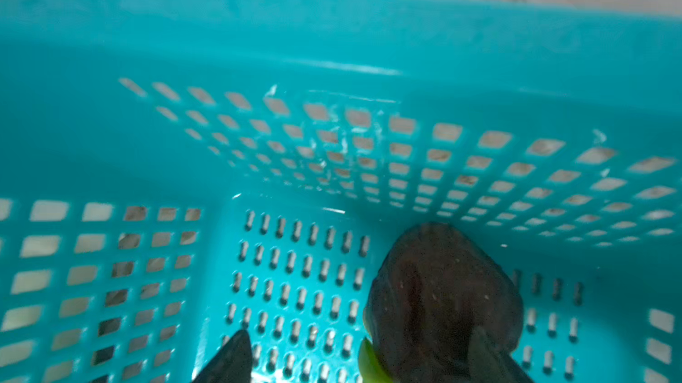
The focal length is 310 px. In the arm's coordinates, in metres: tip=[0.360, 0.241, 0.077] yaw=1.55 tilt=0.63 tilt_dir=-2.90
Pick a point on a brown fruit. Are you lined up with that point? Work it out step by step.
Brown fruit: at (441, 310)
Spot straight below the gripper: (369, 317)
Error right in the picture ≈ 0.027 m
Error up in the picture ≈ 0.006 m
Picture right, in the arm's axes = (cos(yaw), sin(yaw)) = (cos(1.55), sin(1.55)) = (0.021, 1.000)
Picture up, in the arm's axes = (-sin(yaw), cos(yaw)) = (-1.000, 0.021)
Move = error right × picture right + error up × picture up = 0.027 × (0.021, 1.000) + 0.006 × (-1.000, 0.021) = (-0.005, 0.027) m
Target = tip + move = (0.360, 0.241) + (-0.005, 0.027) = (0.355, 0.268) m
Distance to move = √((-0.005)² + 0.027²) = 0.027 m
Lined up (within 0.02 m)? 0.027 ≥ 0.02, so no
